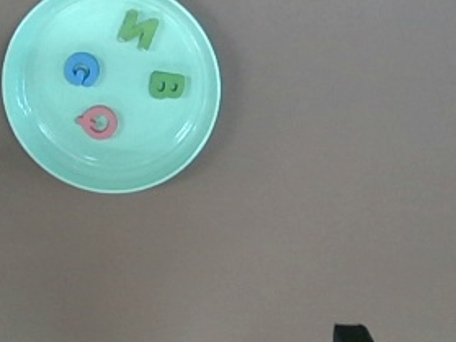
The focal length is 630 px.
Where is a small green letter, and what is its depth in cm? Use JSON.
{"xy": [131, 30], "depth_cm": 58.2}
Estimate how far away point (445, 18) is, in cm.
57.9
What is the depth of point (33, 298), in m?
0.650
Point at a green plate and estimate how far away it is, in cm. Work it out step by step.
Position in the image: (110, 64)
Endpoints: (2, 85), (219, 85)
Apparent size = 219 - 2 = 217 px
Physical size: about 19.8 cm
Depth = focal length * physical size / apparent size = 630 * 19.8 / 217 = 57.5 cm
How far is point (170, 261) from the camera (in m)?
0.637
